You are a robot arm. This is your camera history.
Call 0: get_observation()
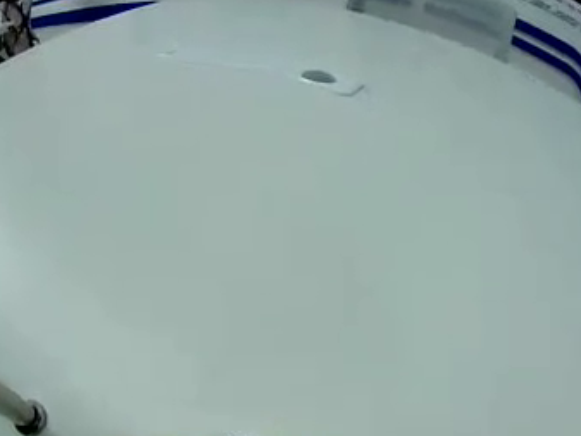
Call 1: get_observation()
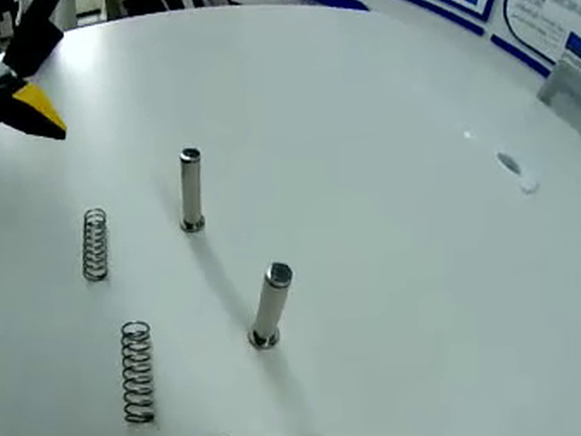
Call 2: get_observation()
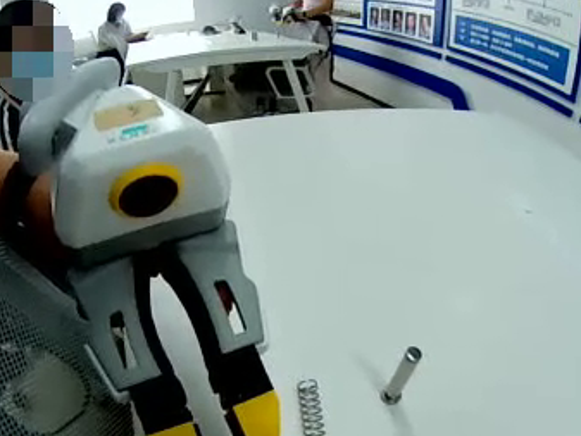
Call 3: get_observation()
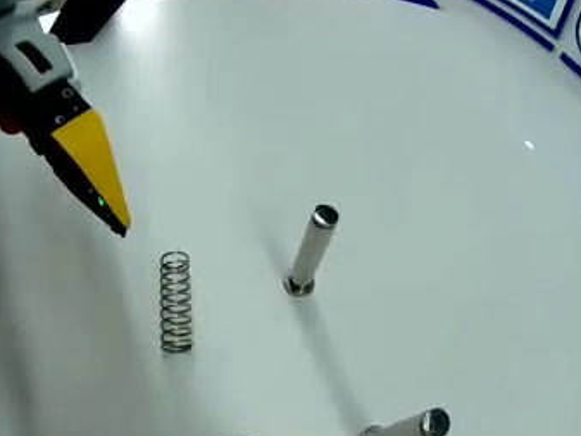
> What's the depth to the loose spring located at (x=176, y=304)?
17.5cm or so.
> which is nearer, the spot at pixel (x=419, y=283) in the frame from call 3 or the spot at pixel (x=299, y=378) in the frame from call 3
That's the spot at pixel (x=299, y=378) in the frame from call 3.
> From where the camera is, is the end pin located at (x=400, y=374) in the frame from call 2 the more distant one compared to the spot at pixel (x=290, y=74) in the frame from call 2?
no
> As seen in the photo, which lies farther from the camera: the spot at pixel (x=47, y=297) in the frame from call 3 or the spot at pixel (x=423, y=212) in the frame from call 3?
The farther one is the spot at pixel (x=423, y=212) in the frame from call 3.
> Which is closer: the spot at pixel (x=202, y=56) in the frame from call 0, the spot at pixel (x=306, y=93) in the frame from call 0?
The spot at pixel (x=306, y=93) in the frame from call 0, it seems.
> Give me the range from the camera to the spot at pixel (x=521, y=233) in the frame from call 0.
It's 23.3cm away.
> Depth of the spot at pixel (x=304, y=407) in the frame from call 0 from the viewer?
Looks like 13.3cm.
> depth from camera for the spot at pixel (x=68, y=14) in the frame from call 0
Depth: 279.5cm.
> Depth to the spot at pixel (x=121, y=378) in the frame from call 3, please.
The spot at pixel (x=121, y=378) in the frame from call 3 sits about 14.5cm away.
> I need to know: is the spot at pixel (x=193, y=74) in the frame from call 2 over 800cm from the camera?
no
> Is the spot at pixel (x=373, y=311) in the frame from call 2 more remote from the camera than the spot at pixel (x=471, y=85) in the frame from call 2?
no
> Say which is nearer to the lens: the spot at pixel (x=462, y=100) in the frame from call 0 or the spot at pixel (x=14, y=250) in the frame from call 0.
That would be the spot at pixel (x=14, y=250) in the frame from call 0.
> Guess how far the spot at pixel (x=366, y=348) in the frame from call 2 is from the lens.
About 29.1cm.
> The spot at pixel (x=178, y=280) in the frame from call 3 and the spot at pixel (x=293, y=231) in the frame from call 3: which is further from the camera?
The spot at pixel (x=293, y=231) in the frame from call 3 is further away.
